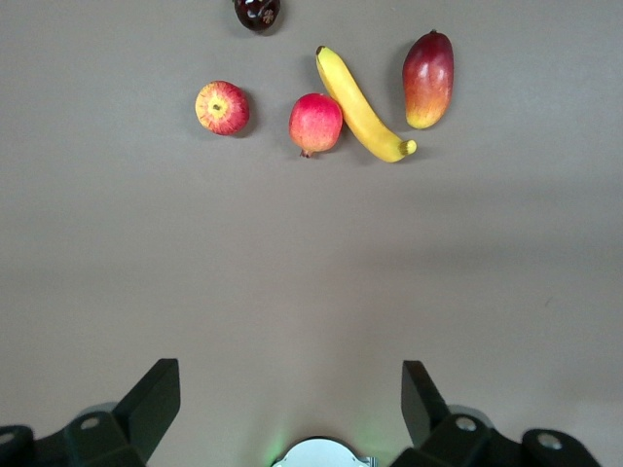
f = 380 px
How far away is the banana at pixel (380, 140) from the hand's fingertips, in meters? 0.415 meters
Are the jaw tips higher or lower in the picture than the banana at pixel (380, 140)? lower
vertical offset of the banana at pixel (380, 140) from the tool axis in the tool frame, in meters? up by 0.164 meters
